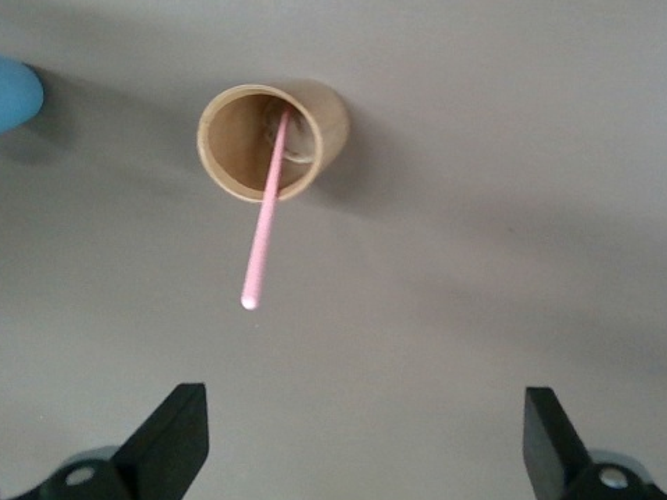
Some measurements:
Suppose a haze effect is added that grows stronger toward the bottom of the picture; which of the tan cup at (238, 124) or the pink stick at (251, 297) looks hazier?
the pink stick
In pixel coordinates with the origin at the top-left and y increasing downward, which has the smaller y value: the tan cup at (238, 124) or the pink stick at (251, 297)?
the tan cup
